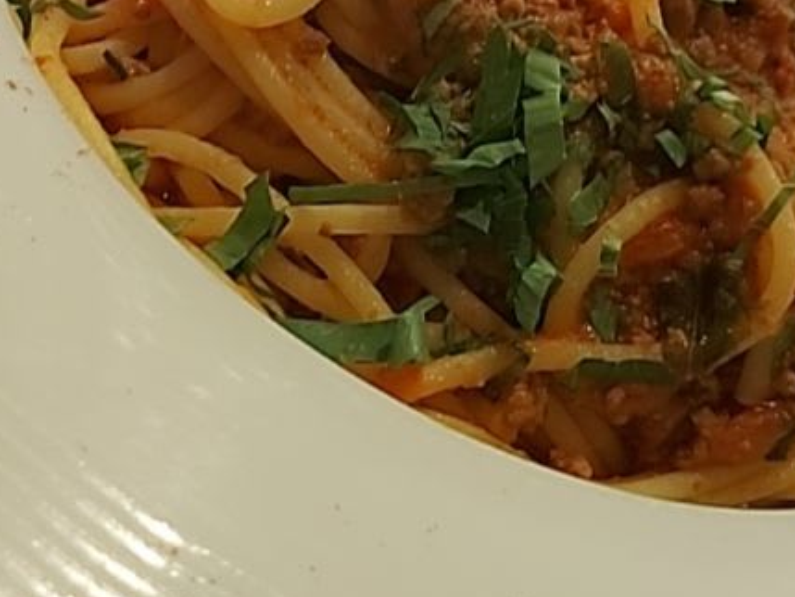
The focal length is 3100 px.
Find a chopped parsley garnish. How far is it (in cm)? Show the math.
Position in the image: (369, 338)
Edge pixels: (288, 330), (427, 336)
Size in pixels = √((427 - 288)² + (336 - 330)²) = 139 px
Physical size ≈ 1.7 cm
Depth = focal length · physical size / size in pixels = 3100 · 1.7 / 139 = 37.9 cm
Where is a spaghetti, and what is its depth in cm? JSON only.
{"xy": [510, 91], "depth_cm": 39.1}
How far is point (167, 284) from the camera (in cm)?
33.7
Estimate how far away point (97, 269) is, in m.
0.33
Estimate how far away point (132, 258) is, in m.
0.34
